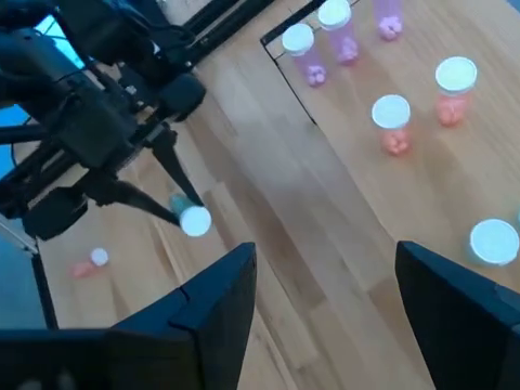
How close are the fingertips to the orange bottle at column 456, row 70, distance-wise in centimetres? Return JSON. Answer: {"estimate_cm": 19.2}
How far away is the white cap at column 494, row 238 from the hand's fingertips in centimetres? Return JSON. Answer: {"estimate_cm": 14.3}
